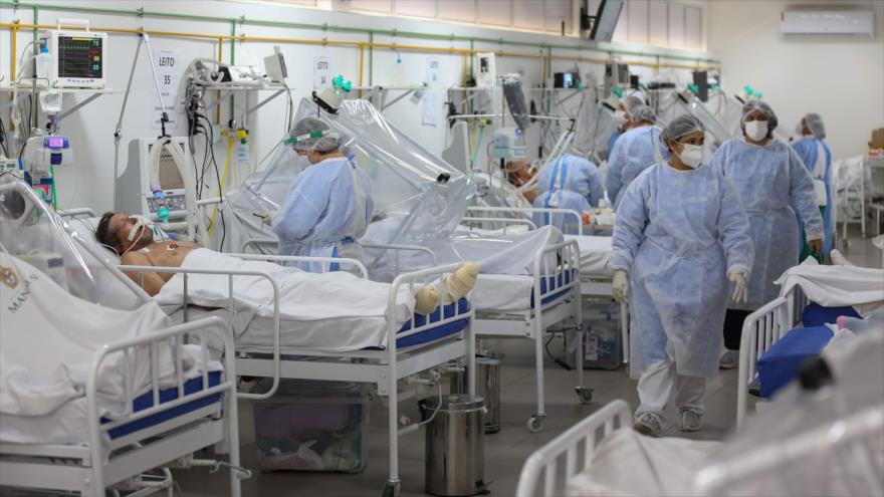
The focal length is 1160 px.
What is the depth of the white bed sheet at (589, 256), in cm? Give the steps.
Opposite edges: (564, 237), (611, 237)
Actual span ~ 29.1 cm
Span in pixels = 611 - 564 = 47 px
Depth = focal length * actual span / span in pixels = 1160 * 29.1 / 47 = 718.2 cm
